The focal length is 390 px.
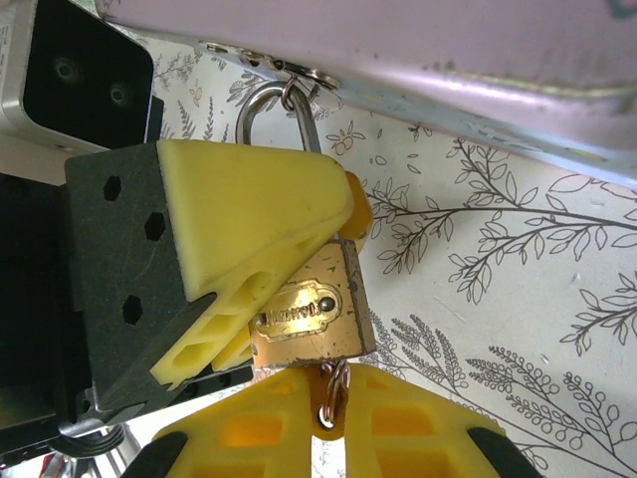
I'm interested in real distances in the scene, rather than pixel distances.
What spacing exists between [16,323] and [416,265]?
10.8 cm

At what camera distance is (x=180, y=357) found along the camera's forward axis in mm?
88

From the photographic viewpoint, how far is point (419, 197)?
0.124 meters

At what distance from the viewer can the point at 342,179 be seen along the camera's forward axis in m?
0.085

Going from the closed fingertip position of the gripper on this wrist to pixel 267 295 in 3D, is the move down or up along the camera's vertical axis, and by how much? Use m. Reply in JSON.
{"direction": "up", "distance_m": 0.023}

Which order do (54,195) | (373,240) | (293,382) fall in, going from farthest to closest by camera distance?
(373,240) > (54,195) > (293,382)

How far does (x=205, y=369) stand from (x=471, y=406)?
0.075m

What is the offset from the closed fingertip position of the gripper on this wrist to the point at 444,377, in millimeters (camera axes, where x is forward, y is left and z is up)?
(21, -35, -6)

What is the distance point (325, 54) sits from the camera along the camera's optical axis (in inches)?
2.73

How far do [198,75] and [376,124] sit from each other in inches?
5.83

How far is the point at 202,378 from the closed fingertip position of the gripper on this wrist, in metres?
0.040

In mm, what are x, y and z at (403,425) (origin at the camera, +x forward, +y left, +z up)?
(72, -15, -35)

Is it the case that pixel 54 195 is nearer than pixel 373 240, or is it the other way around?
pixel 54 195

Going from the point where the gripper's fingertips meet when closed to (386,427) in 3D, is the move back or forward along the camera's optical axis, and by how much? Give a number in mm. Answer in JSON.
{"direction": "back", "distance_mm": 22}

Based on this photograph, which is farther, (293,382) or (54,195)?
(54,195)

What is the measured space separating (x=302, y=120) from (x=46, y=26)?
0.272ft

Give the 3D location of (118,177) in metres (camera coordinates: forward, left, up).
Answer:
(0.086, 0.045, 0.014)

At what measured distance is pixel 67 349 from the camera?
0.309ft

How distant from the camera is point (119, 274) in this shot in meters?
0.080

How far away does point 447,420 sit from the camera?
0.215ft

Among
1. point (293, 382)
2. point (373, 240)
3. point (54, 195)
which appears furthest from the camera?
point (373, 240)

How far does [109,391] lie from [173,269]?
29mm

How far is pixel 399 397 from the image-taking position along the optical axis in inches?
2.89

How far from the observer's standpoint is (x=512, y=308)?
0.335 ft

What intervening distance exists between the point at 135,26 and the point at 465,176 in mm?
101

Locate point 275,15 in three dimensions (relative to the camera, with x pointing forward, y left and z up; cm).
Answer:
(7.4, 0.9, 4.3)

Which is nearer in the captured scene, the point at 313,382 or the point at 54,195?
the point at 313,382
